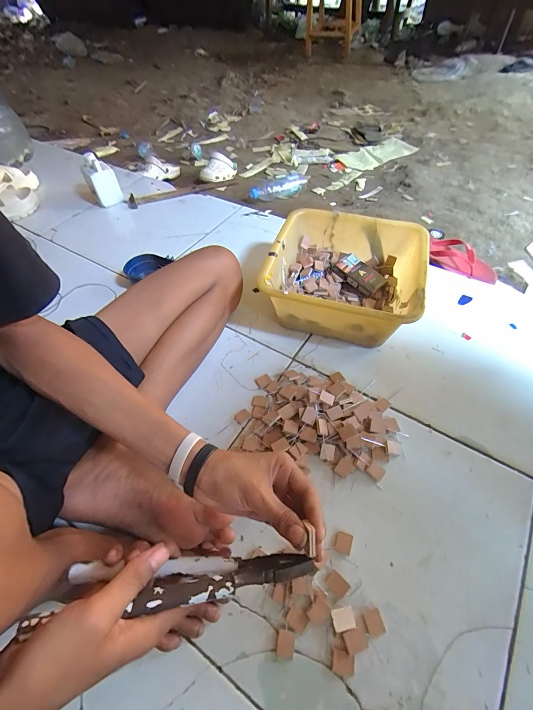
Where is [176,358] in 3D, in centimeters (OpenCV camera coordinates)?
(-15.2, 0.6, 53.7)

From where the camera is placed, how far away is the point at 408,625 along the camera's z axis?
0.36 meters

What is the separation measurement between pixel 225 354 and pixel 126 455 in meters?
0.24

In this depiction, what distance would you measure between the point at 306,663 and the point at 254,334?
475mm

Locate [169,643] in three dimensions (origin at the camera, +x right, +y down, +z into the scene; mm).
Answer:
(-108, 320, 352)

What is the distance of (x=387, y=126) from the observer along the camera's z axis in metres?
1.50

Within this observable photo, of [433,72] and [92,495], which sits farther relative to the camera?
[433,72]

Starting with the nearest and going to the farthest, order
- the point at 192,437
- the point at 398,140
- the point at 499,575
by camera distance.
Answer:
the point at 192,437 → the point at 499,575 → the point at 398,140

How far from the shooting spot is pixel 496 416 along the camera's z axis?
0.50 meters

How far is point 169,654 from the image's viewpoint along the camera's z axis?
356mm

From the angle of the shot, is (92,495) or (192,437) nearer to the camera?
(192,437)

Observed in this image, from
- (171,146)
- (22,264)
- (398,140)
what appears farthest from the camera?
(171,146)

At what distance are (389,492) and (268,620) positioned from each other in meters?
0.22

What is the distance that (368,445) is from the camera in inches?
18.45

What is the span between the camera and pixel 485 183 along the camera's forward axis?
1082mm

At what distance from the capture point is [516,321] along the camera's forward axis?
612 millimetres

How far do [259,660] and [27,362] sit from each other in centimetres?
41.3

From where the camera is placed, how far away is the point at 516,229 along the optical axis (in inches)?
36.65

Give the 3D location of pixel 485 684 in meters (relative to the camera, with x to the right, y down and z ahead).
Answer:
(0.232, 0.350, 0.336)

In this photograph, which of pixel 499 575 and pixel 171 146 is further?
pixel 171 146

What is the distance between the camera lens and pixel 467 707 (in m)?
0.33

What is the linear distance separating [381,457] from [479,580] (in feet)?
0.57

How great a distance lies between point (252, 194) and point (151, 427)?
3.362 ft
